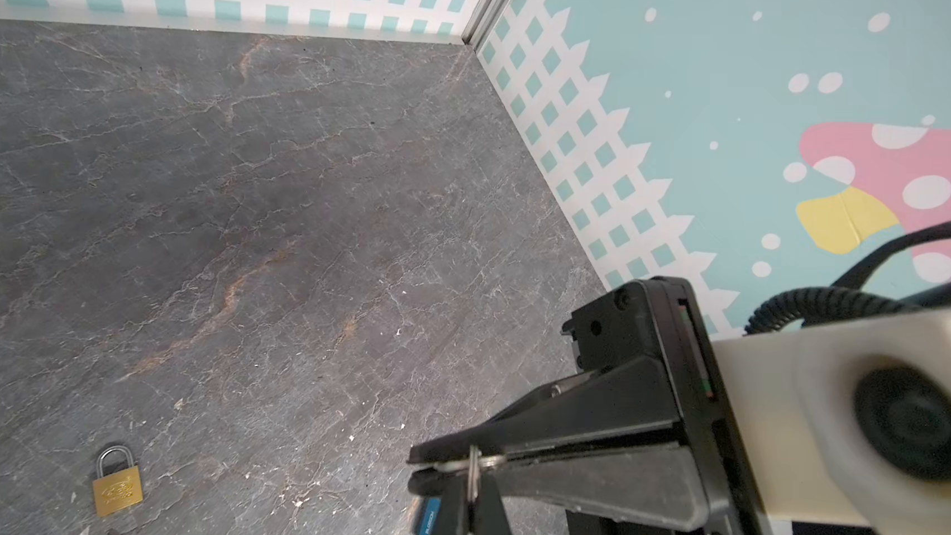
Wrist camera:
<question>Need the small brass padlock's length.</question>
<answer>approx. 4.4 cm</answer>
